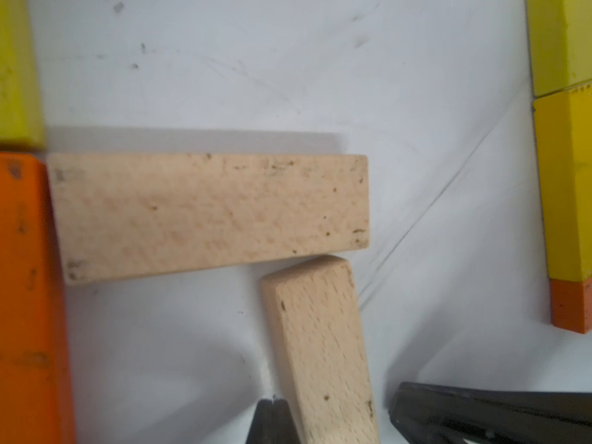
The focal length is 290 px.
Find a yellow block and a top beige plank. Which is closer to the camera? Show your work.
Yellow block: pixel (569, 114), depth ≈ 13.2 cm
Top beige plank: pixel (147, 213), depth ≈ 7.3 cm
Compare the depths: 7.3 < 13.2
Closer to the camera: top beige plank
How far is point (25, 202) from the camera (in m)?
0.064
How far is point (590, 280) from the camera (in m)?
0.151
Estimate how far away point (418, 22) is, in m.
0.111
